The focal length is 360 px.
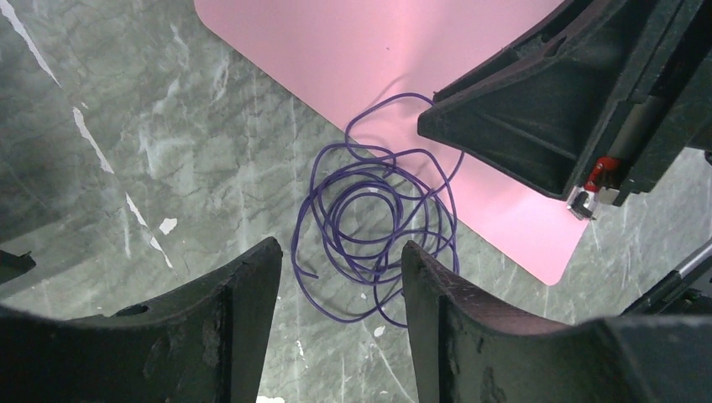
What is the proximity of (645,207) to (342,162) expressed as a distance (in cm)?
29.7

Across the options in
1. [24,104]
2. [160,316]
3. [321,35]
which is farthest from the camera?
[321,35]

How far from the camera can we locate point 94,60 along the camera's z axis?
0.510 ft

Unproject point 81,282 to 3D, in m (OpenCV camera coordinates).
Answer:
(-0.127, 0.037, 0.167)

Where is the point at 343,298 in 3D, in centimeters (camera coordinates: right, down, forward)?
(-0.7, 5.8, 22.2)

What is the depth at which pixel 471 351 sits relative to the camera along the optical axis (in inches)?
2.42

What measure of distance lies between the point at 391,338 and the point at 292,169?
0.13 metres

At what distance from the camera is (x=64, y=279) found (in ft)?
0.54

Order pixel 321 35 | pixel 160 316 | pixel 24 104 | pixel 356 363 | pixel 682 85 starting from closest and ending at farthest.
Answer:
pixel 160 316 → pixel 682 85 → pixel 24 104 → pixel 321 35 → pixel 356 363

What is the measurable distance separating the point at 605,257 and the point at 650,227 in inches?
2.48

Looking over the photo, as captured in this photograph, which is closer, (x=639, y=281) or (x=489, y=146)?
(x=489, y=146)

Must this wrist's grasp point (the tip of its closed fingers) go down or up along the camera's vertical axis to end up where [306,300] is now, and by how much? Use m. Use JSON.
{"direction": "down", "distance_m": 0.040}

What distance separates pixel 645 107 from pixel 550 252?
0.18 m

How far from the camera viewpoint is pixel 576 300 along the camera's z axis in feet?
1.01

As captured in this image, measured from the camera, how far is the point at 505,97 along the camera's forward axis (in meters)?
0.16

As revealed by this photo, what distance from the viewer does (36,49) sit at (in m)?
0.15

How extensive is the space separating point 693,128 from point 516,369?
0.12 meters

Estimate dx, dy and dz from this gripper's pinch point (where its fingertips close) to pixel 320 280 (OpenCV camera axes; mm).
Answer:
(-14, 28, 65)

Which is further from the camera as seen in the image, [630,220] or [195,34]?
[630,220]

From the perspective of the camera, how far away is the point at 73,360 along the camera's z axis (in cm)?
4.4

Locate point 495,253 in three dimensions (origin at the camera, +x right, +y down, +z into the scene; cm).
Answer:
(10.3, 3.7, 26.4)

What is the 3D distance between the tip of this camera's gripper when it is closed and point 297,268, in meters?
0.07

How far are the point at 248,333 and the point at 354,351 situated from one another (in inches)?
5.65

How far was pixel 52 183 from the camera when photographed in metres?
0.16

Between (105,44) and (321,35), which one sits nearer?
(105,44)

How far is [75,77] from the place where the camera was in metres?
0.15

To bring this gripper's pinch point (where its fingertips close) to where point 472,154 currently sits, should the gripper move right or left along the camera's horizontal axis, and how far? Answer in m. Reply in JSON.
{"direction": "right", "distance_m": 0.065}
